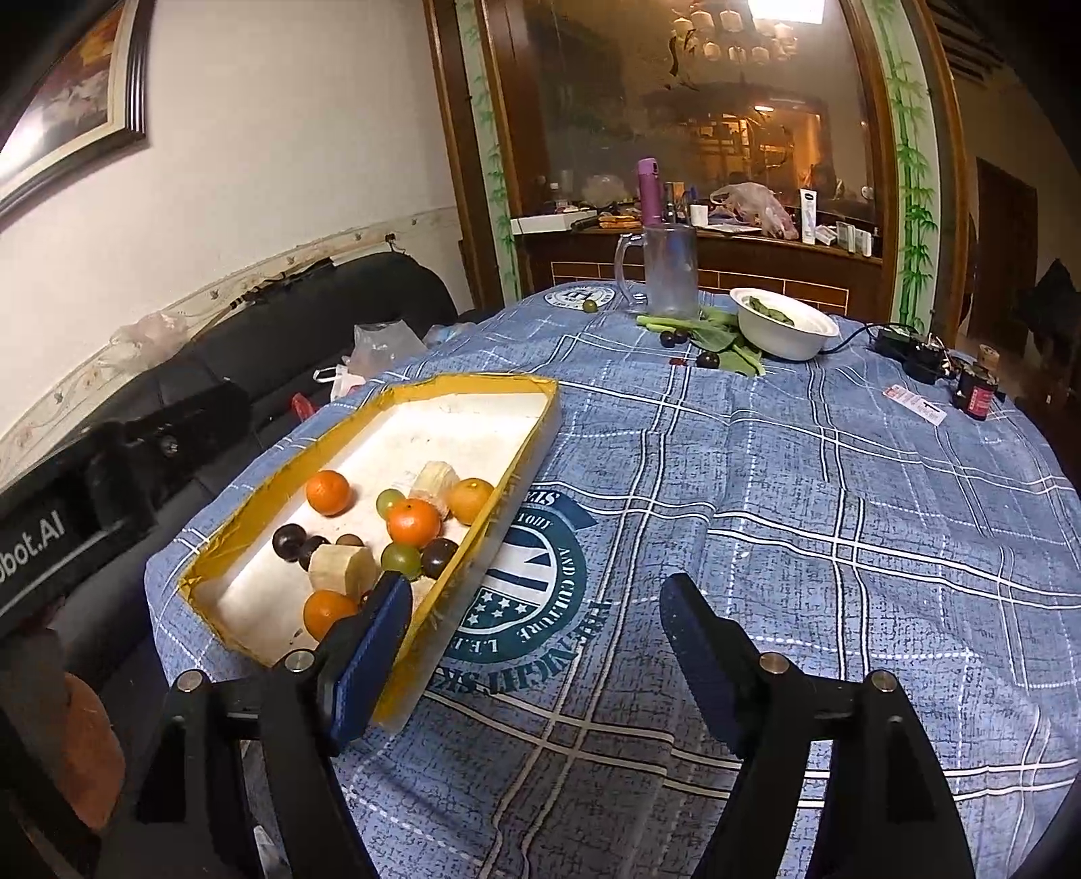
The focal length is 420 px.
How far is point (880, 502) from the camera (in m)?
0.231
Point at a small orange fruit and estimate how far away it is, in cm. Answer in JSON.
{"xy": [467, 495], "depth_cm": 26.5}
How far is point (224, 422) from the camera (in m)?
0.087
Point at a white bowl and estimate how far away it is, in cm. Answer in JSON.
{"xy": [794, 343], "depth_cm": 39.5}
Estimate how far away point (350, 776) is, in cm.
13.7
